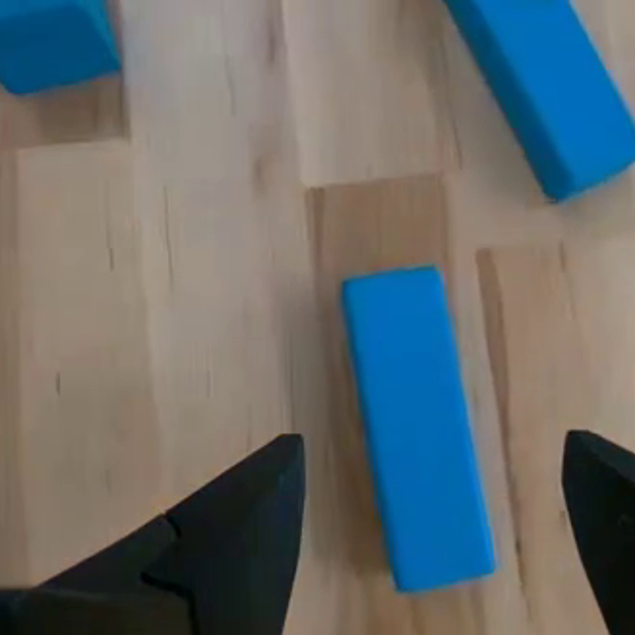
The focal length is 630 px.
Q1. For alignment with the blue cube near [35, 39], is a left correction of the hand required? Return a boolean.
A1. true

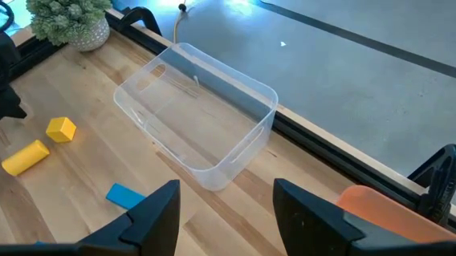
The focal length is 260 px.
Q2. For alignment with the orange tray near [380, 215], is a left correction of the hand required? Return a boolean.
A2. false

